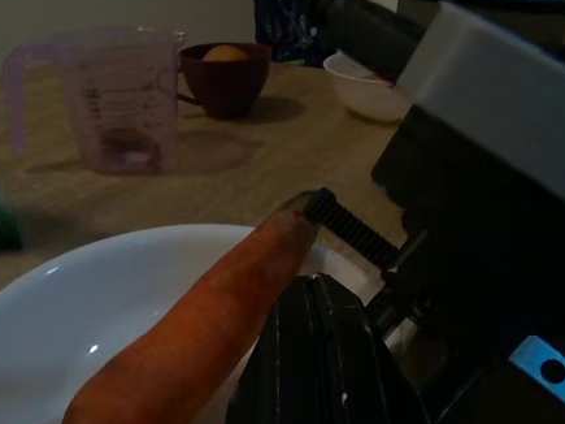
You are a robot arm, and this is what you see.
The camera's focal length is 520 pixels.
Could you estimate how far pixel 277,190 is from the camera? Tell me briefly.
Approximately 402 millimetres.
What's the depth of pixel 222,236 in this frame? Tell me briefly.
Roughly 239 millimetres from the viewpoint.
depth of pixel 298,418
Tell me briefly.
Somewhere near 66 millimetres.
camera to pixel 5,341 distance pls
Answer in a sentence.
The camera is 191 millimetres from pixel 5,341.
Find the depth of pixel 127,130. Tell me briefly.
Around 410 millimetres.
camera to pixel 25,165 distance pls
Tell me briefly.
Looks like 443 millimetres.
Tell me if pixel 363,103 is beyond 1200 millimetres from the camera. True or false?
false
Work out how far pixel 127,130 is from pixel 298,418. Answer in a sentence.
My estimate is 377 millimetres.
